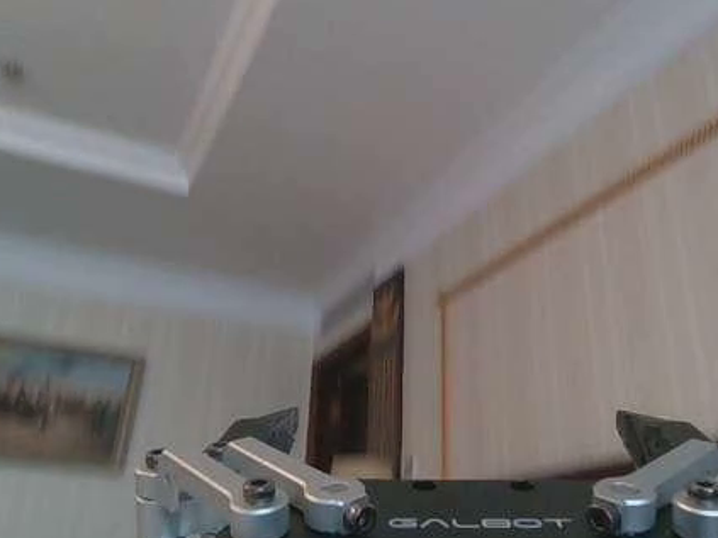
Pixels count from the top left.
Operator: Depth-wise, which is further back, point x=474, y=50 or point x=708, y=99?
Robot: point x=474, y=50
Operator: Who's closer to the camera, point x=197, y=330 or point x=705, y=299?
Robot: point x=705, y=299
Operator: Point x=484, y=38 — depth?
Robot: 2.13 metres
Operator: please estimate depth for point x=554, y=236
Robot: 2.16 metres
Operator: What's the depth to point x=48, y=318?
Robot: 3.62 metres
Operator: Between point x=474, y=50 and point x=48, y=318, what's the distance?
Robot: 2.64 metres
